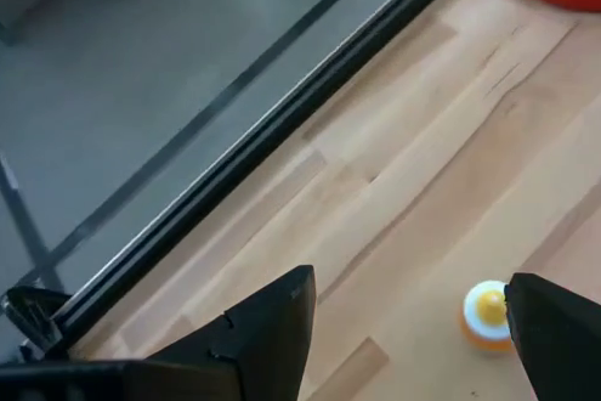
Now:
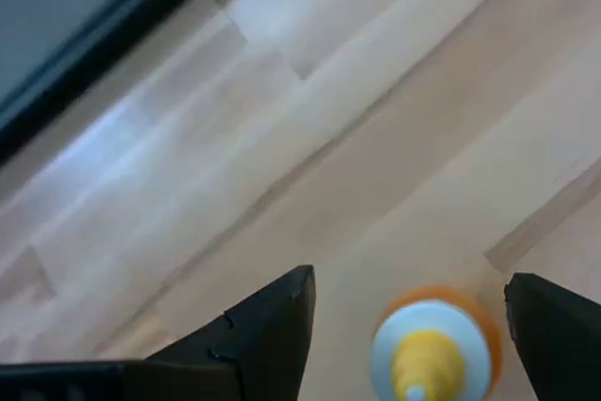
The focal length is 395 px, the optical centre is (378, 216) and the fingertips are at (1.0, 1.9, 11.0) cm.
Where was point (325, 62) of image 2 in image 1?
[384, 170]
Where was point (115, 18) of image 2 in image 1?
[237, 160]
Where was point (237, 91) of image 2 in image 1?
[323, 195]
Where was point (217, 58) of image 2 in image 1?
[307, 175]
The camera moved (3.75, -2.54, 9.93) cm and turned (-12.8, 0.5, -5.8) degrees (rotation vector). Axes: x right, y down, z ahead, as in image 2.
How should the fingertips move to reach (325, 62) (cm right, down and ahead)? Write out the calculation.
In image 1: (384, 170)
Lens distortion: small
Without the rotation = (384, 170) rotated by (12.8, -0.5, 5.8) degrees = (390, 77)
Parallax in x = 390 - 325 = 65 px
Pixels from centre = 390 - 378 = 12 px
Depth = (focal length * move right - pixels from centre * move ahead) / parallax = (395 * 3.75 - 12 * 9.93) / 65 = (1481.25 - 119.16) / 65 = 1362.09 / 65 = 21.0 cm
Right of the camera = (x - centre x) * depth / focal length = (325 - 378) * 21.0 / 395 = -2.8 cm
Down from the camera = (y - centre y) * depth / focal length = (62 - 216) * 21.0 / 395 = -8.2 cm
From the fingertips = (right, down, depth) - fingertips = (-2.8, -8.2, 21.0) - (1.0, 1.9, 11.0) = (-3.8, -10.1, 10.0) cm
If I closed now, would that point be between the fingertips? no
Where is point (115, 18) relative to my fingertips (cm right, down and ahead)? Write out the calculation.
In image 1: (237, 160)
Lens distortion: small
Without the rotation = (237, 160) rotated by (12.8, -0.5, 5.8) degrees = (235, 50)
Parallax in x = 235 - 115 = 120 px
Pixels from centre = 235 - 378 = -143 px
Depth = (focal length * move right - pixels from centre * move ahead) / parallax = (395 * 3.75 - (-143) * 9.93) / 120 = (1481.25 - (-1419.99)) / 120 = 2901.24 / 120 = 24.2 cm
Right of the camera ≈ -16.3 cm
Down from the camera ≈ -12.3 cm
From the fingertips = (right, down, depth) - fingertips = (-16.3, -12.3, 24.2) - (1.0, 1.9, 11.0) = (-17.3, -14.2, 13.2) cm
If I closed now, would that point be between the fingertips? no
